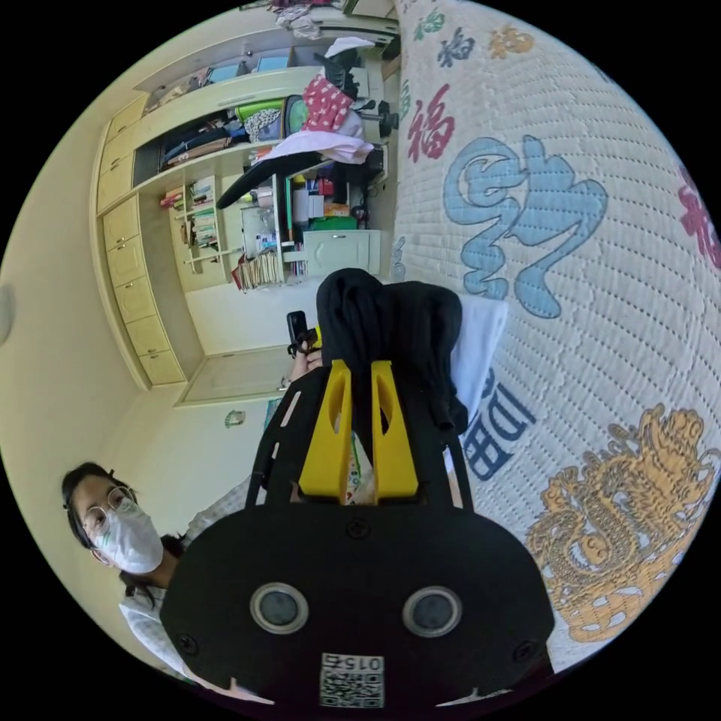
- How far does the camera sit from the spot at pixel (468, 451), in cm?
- 16 centimetres
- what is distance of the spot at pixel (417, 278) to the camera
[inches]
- 9 inches
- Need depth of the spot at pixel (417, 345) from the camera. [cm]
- 13 centimetres
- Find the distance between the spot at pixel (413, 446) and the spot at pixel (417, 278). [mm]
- 205 millimetres
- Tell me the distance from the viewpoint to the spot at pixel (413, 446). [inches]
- 3 inches
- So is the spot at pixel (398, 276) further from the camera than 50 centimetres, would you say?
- no
